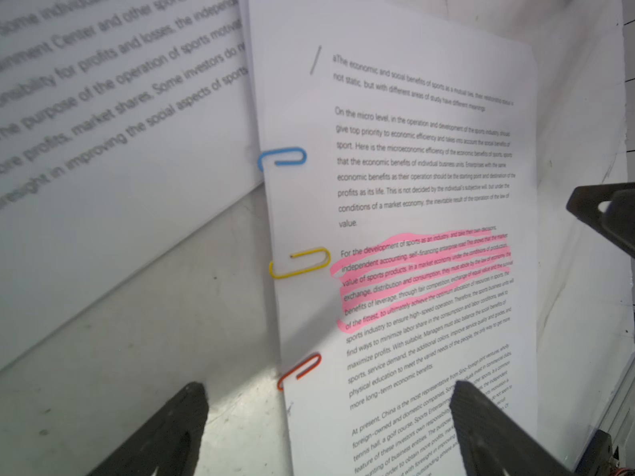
Question: So in this frame, is the gripper off to the right or the left of the blue clip at (x=292, y=149)?
Answer: right

Question: What displacement of the yellow paperclip at (x=321, y=249), in camera-frame left/right, up/down and forward/back, would make it coincide with the blue clip at (x=292, y=149)?
Answer: left 1.2 centimetres; up 3.7 centimetres; back 1.0 centimetres

